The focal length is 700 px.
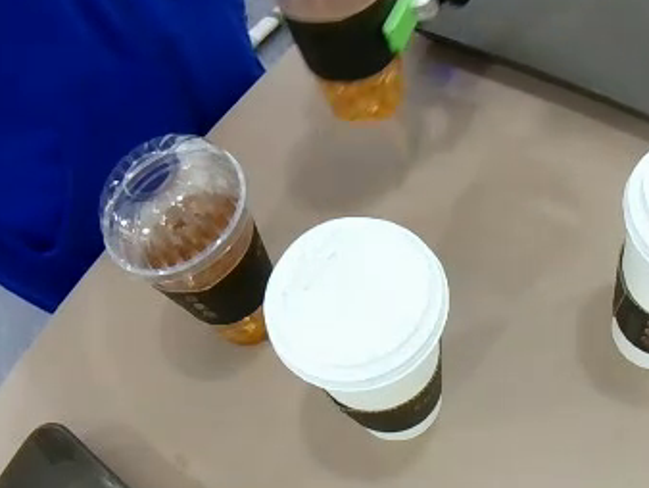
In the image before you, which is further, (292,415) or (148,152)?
(292,415)

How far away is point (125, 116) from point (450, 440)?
430 millimetres

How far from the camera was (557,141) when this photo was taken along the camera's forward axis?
0.550 m

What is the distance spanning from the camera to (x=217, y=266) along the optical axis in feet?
1.334

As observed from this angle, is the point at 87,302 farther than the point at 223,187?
Yes

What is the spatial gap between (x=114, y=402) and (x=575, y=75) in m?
0.476

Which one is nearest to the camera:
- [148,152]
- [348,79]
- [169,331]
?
[148,152]

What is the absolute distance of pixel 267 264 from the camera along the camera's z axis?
469mm

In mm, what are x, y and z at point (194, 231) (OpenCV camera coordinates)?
(-75, -8, 398)

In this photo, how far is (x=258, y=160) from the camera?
610 millimetres

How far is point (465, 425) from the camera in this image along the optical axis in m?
0.449

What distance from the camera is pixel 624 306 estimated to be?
39.7 centimetres

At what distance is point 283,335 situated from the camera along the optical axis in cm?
32.9

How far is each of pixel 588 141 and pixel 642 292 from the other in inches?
8.90

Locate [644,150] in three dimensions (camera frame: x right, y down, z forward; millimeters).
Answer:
(259, -82, 528)

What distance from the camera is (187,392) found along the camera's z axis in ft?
1.676

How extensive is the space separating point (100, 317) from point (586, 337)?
0.387 metres

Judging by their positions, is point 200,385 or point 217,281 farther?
point 200,385

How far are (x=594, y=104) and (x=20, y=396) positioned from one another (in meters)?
0.549

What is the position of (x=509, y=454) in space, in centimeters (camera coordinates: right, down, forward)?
(12.1, 13.8, 43.2)

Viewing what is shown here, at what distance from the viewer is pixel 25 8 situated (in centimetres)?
51.9

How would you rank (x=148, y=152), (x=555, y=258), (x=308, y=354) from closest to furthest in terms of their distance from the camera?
(x=308, y=354)
(x=148, y=152)
(x=555, y=258)
